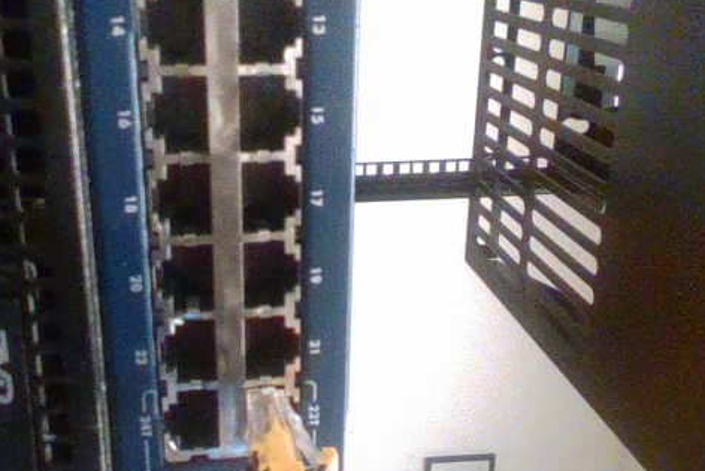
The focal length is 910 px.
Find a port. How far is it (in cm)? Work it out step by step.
Position in the image: (269, 106)
Opposite edges: (269, 75), (269, 150)
Apparent span = 150 - 75 = 75 px
True span ≈ 1.2 cm
Depth = focal length * true span / apparent span = 910 * 1.2 / 75 = 14.6 cm
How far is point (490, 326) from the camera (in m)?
3.71
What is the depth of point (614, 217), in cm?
40.3
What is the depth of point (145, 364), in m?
0.16
